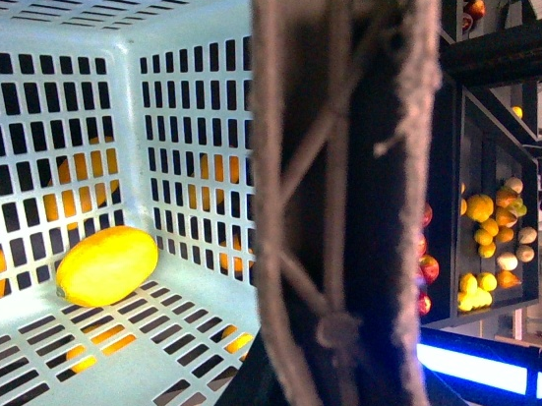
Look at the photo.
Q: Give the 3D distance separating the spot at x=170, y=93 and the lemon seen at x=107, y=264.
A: Approximately 14.4 cm
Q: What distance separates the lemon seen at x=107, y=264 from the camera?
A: Approximately 30.7 cm
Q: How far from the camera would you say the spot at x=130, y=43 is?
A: Approximately 31.6 cm
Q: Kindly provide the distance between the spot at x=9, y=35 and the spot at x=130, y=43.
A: Approximately 8.3 cm
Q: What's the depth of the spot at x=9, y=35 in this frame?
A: Approximately 26.3 cm
